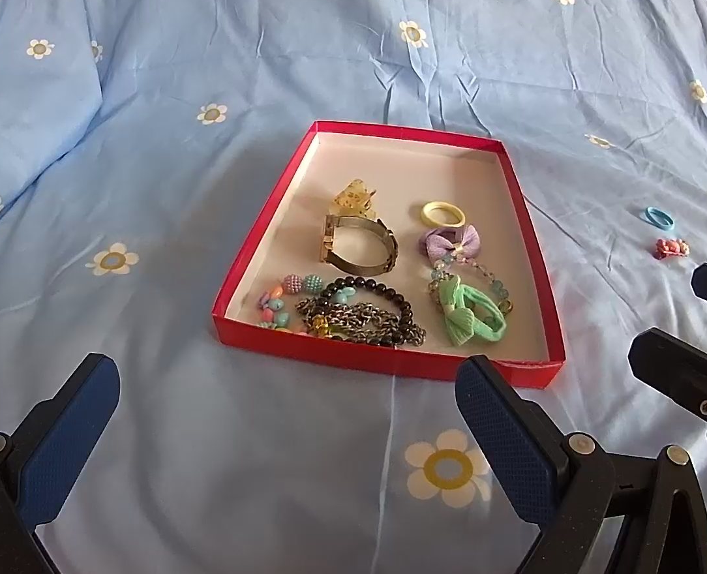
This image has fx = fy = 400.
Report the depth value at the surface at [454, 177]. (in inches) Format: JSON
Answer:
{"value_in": 15.4}
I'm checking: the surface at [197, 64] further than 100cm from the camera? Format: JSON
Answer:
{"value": false}
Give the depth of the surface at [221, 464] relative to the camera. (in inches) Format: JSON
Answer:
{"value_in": 7.7}
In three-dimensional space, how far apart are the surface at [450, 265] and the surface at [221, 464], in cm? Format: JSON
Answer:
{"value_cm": 20.6}
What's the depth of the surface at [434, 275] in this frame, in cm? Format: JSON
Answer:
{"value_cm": 28.2}
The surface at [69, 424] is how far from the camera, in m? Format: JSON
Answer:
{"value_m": 0.068}
